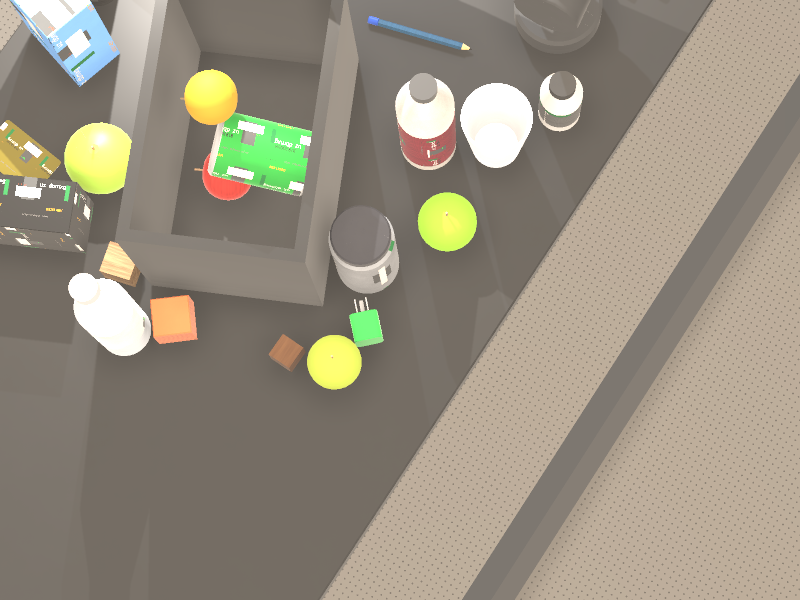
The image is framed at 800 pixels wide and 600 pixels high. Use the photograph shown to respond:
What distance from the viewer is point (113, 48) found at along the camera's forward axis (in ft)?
7.115

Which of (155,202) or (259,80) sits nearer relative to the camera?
(155,202)

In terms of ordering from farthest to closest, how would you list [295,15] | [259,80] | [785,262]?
[785,262]
[259,80]
[295,15]

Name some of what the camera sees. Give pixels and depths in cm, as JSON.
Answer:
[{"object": "bottle", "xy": [426, 122], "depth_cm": 199.2}, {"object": "pencil", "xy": [417, 33], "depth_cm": 217.4}]

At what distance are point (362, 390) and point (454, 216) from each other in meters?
0.223

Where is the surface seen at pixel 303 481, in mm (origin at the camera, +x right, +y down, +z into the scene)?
(-108, 204, 2078)

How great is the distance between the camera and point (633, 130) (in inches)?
121.05

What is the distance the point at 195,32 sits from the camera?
2.124 metres

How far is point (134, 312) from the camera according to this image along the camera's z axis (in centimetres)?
201.9

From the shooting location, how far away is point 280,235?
2.136m

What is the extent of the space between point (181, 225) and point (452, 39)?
0.386 metres

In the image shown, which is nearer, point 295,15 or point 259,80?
point 295,15

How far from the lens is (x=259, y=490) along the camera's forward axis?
2078mm

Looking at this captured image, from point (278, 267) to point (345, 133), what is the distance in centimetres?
25.6

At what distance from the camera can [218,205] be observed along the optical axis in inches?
84.50

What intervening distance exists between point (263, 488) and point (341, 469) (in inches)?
3.55

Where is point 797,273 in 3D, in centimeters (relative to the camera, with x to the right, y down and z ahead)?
(64.8, -4.3, 301.3)

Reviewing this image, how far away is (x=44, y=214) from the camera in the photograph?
2059mm
